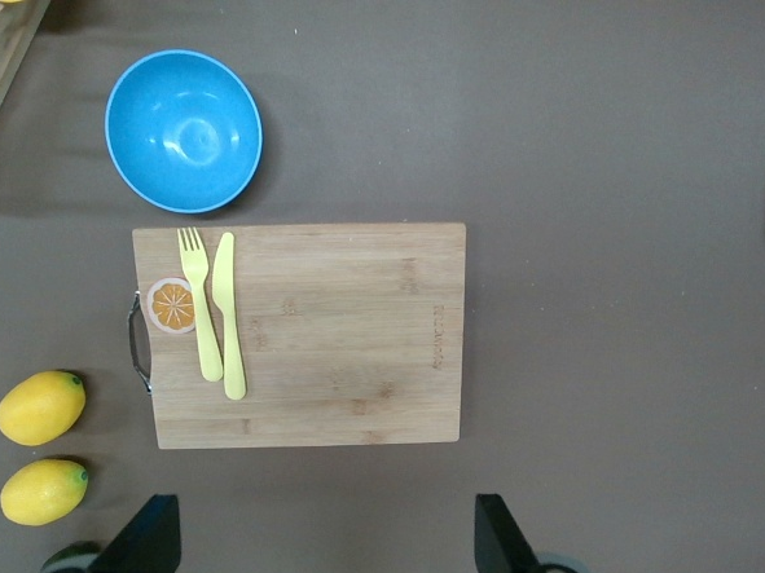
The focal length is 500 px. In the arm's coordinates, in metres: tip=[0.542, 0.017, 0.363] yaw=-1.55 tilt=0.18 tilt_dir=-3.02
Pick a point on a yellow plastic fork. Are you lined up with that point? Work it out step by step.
Yellow plastic fork: pixel (193, 252)
Where the gripper would land: (342, 286)
Offset right in the picture ≈ -0.143 m
Offset up in the picture ≈ 0.039 m
Picture right, in the arm's axes = (cos(yaw), sin(yaw)) = (cos(-1.55), sin(-1.55)) = (0.021, -1.000)
Picture up, in the arm's axes = (-sin(yaw), cos(yaw)) = (1.000, 0.021)
Move = offset right * picture right + offset up * picture up = -0.143 * (0.021, -1.000) + 0.039 * (1.000, 0.021) = (0.036, 0.144) m
Target = tip + move = (0.542, 0.017) + (0.036, 0.144) = (0.578, 0.161) m
Length of the move = sqrt(0.036^2 + 0.144^2) = 0.148 m
Lined up (within 0.02 m)? 0.148 >= 0.02, so no
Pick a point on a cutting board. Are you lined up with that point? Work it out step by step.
Cutting board: pixel (351, 307)
Where the gripper would land: (342, 286)
Offset right in the picture ≈ 0.009 m
Offset up in the picture ≈ -0.021 m
Picture right, in the arm's axes = (cos(yaw), sin(yaw)) = (cos(-1.55), sin(-1.55)) = (0.021, -1.000)
Picture up, in the arm's axes = (-sin(yaw), cos(yaw)) = (1.000, 0.021)
Move = offset right * picture right + offset up * picture up = 0.009 * (0.021, -1.000) + (-0.021) * (1.000, 0.021) = (-0.021, -0.009) m
Target = tip + move = (0.542, 0.017) + (-0.021, -0.009) = (0.521, 0.008) m
Length of the move = sqrt((-0.021)^2 + (-0.009)^2) = 0.023 m
Lined up (within 0.02 m)? 0.023 >= 0.02, so no
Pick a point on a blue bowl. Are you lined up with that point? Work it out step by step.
Blue bowl: pixel (184, 136)
Where the gripper would land: (342, 286)
Offset right in the picture ≈ -0.143 m
Offset up in the picture ≈ 0.147 m
Picture right, in the arm's axes = (cos(yaw), sin(yaw)) = (cos(-1.55), sin(-1.55)) = (0.021, -1.000)
Picture up, in the arm's axes = (-sin(yaw), cos(yaw)) = (1.000, 0.021)
Move = offset right * picture right + offset up * picture up = -0.143 * (0.021, -1.000) + 0.147 * (1.000, 0.021) = (0.144, 0.146) m
Target = tip + move = (0.542, 0.017) + (0.144, 0.146) = (0.686, 0.163) m
Length of the move = sqrt(0.144^2 + 0.146^2) = 0.205 m
Lined up (within 0.02 m)? 0.205 >= 0.02, so no
